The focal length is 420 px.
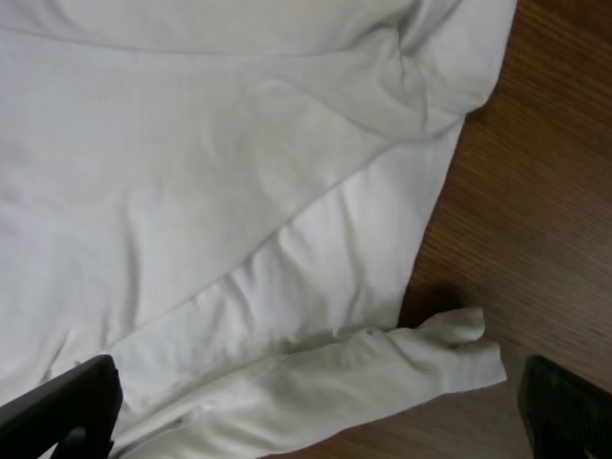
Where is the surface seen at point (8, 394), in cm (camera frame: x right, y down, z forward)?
(-13.9, 7.7, 19.7)

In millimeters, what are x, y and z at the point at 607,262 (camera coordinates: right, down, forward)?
(146, 16, 193)

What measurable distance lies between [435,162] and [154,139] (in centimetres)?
11.3

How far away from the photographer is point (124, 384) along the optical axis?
0.196 metres

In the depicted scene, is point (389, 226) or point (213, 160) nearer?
point (213, 160)

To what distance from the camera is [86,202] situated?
6.51 inches

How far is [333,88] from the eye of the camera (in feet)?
0.495

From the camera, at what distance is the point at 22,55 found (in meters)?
0.153

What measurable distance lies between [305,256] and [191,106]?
0.079 metres

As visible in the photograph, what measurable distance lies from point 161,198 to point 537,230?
0.166 metres

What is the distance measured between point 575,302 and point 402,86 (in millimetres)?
142

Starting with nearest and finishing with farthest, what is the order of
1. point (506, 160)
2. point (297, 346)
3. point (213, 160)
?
1. point (213, 160)
2. point (506, 160)
3. point (297, 346)

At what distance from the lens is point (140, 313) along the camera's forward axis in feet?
0.595

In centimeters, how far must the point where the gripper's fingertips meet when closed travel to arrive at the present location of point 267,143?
9.5

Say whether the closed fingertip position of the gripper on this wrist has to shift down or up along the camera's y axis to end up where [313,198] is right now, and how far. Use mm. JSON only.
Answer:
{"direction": "up", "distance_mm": 47}

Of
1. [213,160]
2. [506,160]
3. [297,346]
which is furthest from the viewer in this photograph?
[297,346]

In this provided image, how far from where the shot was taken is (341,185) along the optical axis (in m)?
0.180

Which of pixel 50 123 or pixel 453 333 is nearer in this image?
pixel 50 123

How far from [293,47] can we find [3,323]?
17.0 centimetres

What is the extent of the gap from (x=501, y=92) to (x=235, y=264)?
0.134m

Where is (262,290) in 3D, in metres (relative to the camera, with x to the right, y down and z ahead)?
(-0.020, 0.028, 0.190)

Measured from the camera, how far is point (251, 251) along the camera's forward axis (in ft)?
0.590

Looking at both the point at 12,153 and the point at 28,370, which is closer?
the point at 12,153

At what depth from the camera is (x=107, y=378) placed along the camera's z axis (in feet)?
0.303

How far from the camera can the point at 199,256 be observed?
0.564 feet

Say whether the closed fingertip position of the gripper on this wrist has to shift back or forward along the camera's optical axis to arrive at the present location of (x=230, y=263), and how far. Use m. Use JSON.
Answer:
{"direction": "forward", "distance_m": 0.081}

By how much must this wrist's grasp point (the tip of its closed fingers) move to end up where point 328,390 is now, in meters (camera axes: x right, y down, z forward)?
(0.007, 0.038, 0.089)
